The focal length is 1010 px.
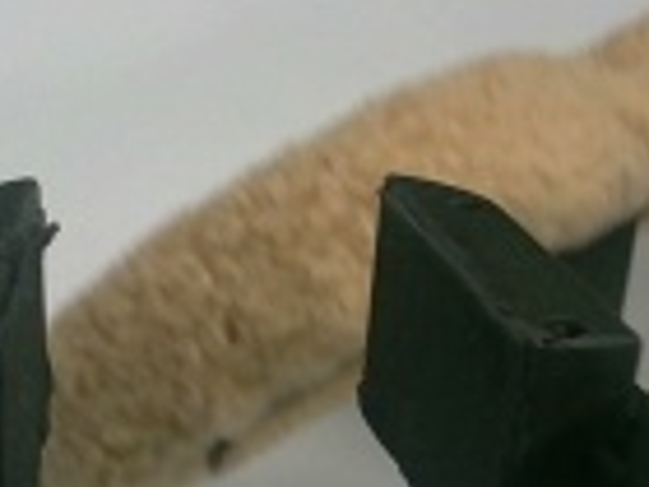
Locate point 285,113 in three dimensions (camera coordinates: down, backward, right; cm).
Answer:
(-4.5, -35.9, -1.5)

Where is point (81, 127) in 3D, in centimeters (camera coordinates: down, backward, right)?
(-3.7, -31.7, -7.8)

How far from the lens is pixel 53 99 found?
0.32m

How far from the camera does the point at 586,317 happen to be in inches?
3.39

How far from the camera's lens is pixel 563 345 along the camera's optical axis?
0.269ft

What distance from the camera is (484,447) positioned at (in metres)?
0.09

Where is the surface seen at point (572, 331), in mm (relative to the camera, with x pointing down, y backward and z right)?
(7, -85, 19)

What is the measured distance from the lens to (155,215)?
300mm

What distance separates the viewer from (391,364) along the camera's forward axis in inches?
4.18

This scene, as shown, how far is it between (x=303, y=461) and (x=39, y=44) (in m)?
0.18

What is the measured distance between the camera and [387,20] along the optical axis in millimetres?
430

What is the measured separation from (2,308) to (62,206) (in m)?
0.21

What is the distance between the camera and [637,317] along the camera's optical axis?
1.123 feet

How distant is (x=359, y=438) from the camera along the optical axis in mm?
267
